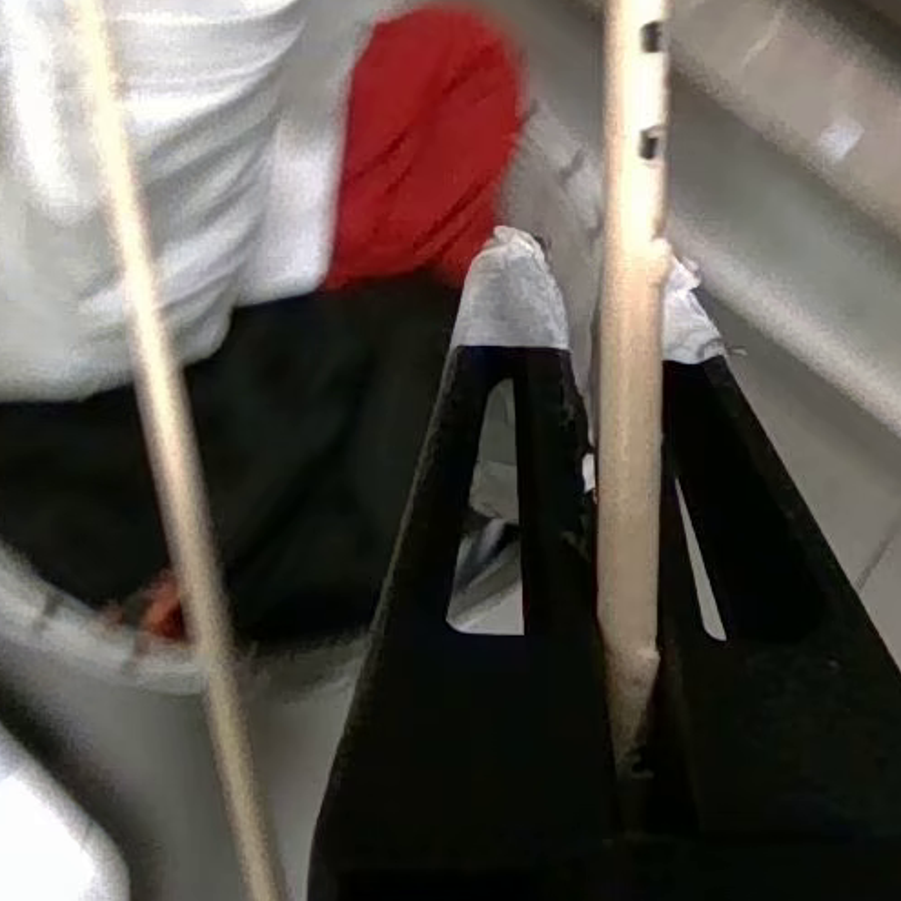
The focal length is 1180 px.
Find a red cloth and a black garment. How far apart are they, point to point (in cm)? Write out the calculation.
Red cloth: pixel (435, 80), depth: about 58.3 cm
Black garment: pixel (313, 394), depth: about 57.6 cm
Difference in the image plane: about 16.5 cm
Depth difference = 58.3 - 57.6 = 0.7 cm
Straight-line distance = sqrt(difference in the image plane^2 + depth difference^2) = sqrt(16.5^2 + 0.7^2) = 16.5 cm
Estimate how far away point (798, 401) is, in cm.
96.3
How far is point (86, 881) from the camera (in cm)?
54.2
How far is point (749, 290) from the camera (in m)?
0.921
